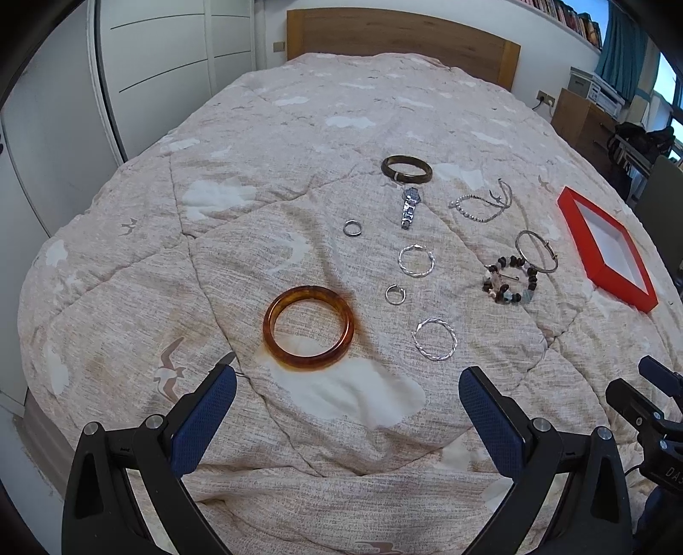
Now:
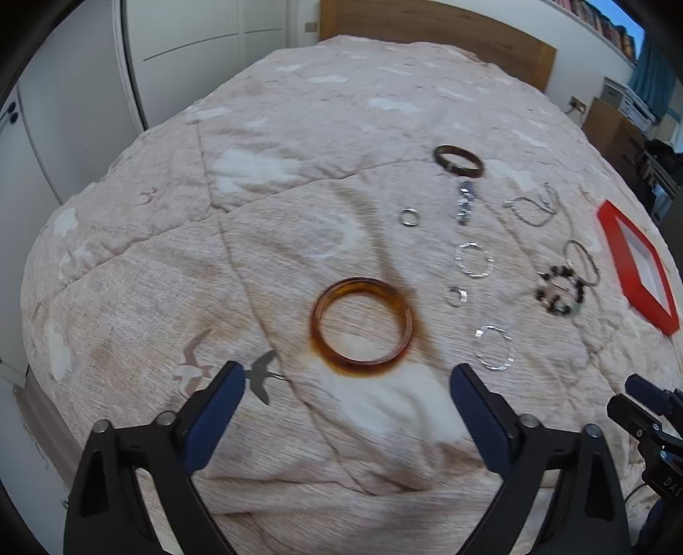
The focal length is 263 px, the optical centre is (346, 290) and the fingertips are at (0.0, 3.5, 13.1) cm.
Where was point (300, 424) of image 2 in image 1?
[256, 412]
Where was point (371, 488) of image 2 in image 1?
[324, 471]
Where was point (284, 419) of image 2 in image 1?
[243, 409]
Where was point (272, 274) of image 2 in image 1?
[231, 289]
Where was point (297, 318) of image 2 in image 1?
[252, 324]
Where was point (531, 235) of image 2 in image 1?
[477, 231]
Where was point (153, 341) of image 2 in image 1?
[137, 351]
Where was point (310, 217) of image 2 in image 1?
[263, 237]
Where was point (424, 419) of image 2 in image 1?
[366, 406]
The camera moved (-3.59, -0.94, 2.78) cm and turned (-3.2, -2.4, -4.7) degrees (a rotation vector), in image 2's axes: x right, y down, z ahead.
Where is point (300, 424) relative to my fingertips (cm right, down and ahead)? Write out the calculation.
Same point in image 1: (256, 412)
Lens distortion: too large to triangulate
Depth by eye ≈ 14.9 cm
Right of the camera ≈ -2.9 cm
Down from the camera ≈ 8.4 cm
Offset = (right, down, depth) − fingertips = (-2.9, 8.4, 14.9) − (0.0, 3.5, 13.1) = (-2.9, 4.9, 1.8) cm
Between the fingers? no
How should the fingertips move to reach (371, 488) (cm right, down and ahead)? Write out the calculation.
Same point in image 1: (324, 471)
Lens distortion: too large to triangulate
Depth by eye ≈ 13.6 cm
Right of the camera ≈ 1.6 cm
Down from the camera ≈ 12.9 cm
Offset = (right, down, depth) − fingertips = (1.6, 12.9, 13.6) − (0.0, 3.5, 13.1) = (1.6, 9.4, 0.5) cm
Between the fingers? no
